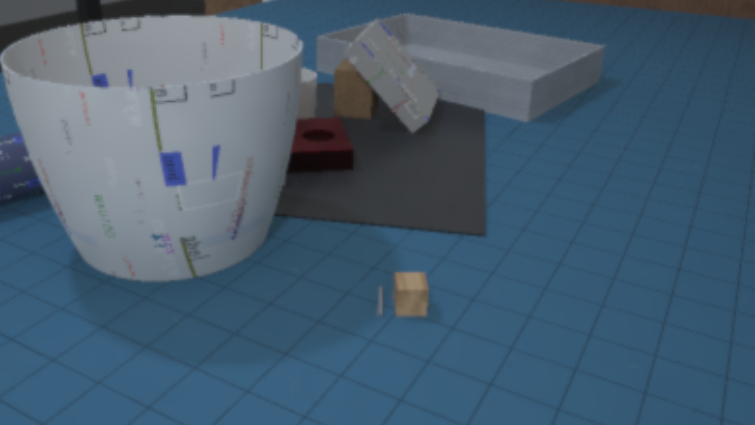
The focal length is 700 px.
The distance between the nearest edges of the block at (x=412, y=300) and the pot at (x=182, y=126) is 10.2 centimeters.
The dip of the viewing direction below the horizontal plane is 27°.
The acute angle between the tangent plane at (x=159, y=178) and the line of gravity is 9°.
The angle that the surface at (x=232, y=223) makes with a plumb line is 15°.
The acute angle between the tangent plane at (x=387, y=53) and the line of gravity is 44°.
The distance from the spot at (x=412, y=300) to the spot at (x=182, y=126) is 17.8 centimeters.
